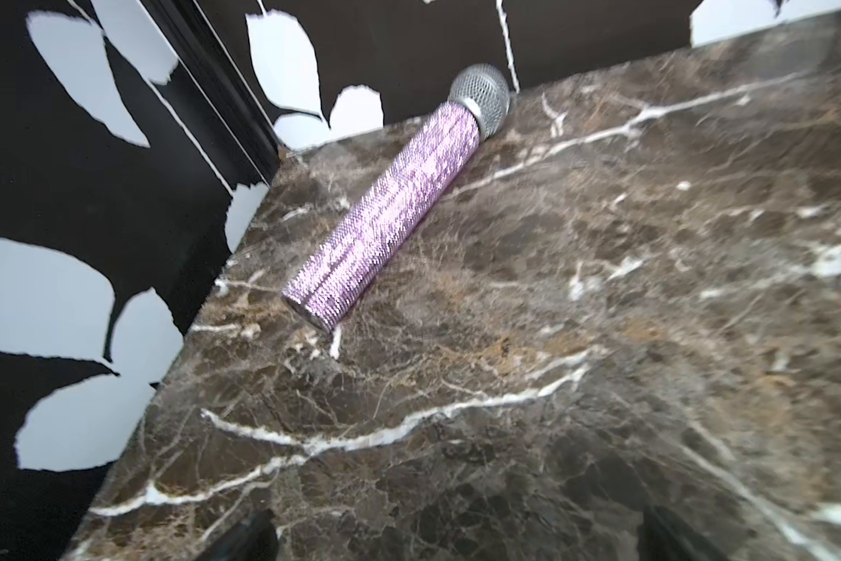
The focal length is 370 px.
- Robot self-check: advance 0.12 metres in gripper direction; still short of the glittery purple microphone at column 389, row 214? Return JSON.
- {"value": true}
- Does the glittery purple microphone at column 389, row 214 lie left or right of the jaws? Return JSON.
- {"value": "left"}
